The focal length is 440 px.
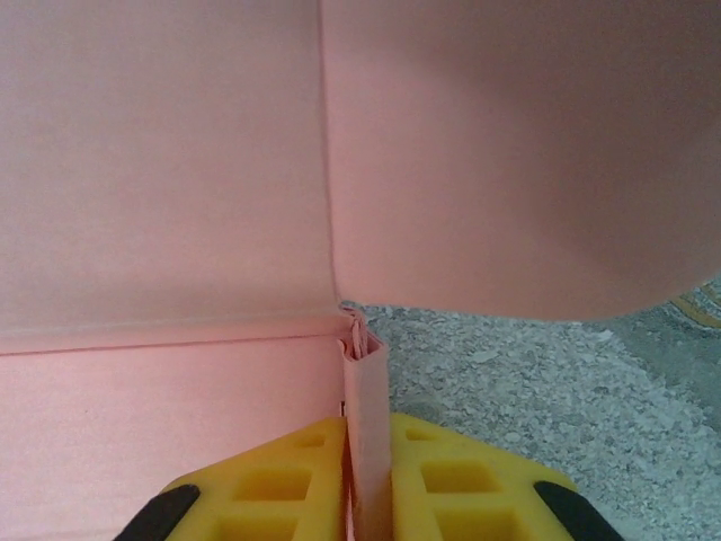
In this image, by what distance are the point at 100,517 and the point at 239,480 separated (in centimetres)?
7.3

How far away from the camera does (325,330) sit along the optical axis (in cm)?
11.3

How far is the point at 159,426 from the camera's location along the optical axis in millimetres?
115

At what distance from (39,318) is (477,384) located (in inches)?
4.52

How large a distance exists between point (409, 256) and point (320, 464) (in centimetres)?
5.9

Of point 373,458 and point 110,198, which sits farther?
point 110,198

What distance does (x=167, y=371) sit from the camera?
115 millimetres

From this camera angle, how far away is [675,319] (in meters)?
0.106

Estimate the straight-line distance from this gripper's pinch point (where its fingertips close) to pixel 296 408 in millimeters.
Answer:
27

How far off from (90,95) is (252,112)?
0.136 ft

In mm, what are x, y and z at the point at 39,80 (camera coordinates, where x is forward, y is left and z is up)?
(110, 82, 48)

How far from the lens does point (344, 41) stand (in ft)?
0.372

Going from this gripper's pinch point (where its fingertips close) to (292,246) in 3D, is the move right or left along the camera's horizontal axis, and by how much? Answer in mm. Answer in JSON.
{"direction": "left", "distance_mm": 19}

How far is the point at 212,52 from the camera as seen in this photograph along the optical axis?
112 millimetres

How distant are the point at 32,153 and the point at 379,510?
0.398 feet

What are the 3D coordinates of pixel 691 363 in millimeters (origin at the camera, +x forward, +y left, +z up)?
(105, -79, -22)

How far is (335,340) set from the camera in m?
0.113

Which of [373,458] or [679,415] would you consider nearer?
[373,458]

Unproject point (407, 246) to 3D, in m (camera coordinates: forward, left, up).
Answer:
(0.115, -0.012, 0.006)

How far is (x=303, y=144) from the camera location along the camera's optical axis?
0.115 metres

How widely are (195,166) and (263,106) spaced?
0.077 ft

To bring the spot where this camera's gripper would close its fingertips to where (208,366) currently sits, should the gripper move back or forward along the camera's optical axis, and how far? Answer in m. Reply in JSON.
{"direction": "forward", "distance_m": 0.022}

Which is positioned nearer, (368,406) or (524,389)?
(368,406)

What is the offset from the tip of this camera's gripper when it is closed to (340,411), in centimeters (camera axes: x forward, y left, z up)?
(1.7, 0.6, 0.0)

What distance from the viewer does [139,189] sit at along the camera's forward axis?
0.115 meters
